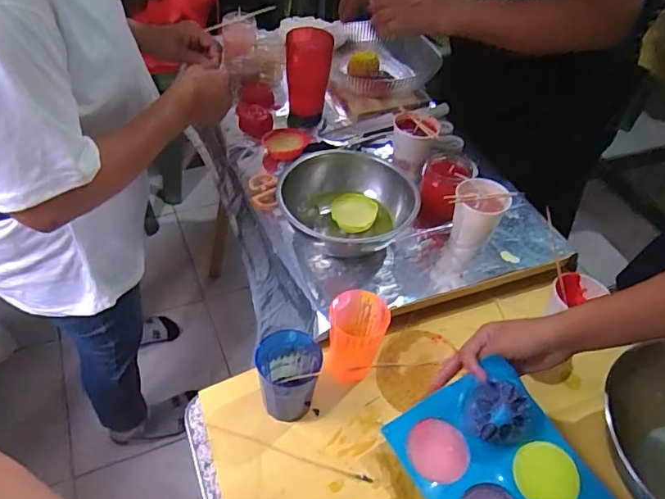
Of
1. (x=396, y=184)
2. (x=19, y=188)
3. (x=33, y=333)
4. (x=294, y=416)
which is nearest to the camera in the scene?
(x=19, y=188)

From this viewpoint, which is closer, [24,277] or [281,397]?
[281,397]

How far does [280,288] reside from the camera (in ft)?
2.582

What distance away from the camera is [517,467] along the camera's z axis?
54.5cm

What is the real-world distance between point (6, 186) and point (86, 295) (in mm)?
307

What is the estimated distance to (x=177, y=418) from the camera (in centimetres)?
124.6

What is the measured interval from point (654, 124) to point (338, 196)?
1.702 meters

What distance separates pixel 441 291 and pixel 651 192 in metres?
1.594

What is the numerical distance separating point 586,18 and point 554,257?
1.129 ft

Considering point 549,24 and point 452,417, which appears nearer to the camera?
point 452,417

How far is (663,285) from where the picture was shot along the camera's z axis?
0.520 meters

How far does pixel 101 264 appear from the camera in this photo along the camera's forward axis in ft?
2.677

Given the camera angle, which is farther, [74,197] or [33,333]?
[33,333]

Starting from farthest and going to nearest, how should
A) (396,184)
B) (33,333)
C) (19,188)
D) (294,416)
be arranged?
(33,333) > (396,184) > (294,416) > (19,188)

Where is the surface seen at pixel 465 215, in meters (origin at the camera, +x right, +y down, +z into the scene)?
(0.175, -0.044, 0.695)

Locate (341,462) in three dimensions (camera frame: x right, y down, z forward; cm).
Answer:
(0.9, 23.2, 57.2)

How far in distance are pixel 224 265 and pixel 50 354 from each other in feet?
1.673

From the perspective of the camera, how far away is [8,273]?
0.736m

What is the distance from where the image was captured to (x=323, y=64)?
2.838 feet

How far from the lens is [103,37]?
0.601 m

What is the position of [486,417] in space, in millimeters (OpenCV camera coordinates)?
(161, 175, 548)

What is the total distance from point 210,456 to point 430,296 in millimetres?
331

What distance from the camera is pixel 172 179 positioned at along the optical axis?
188.3 cm
